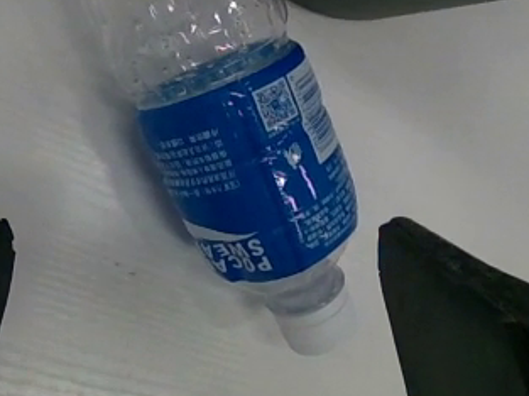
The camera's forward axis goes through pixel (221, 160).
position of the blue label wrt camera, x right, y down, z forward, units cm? [0.8, -0.2, 20.8]
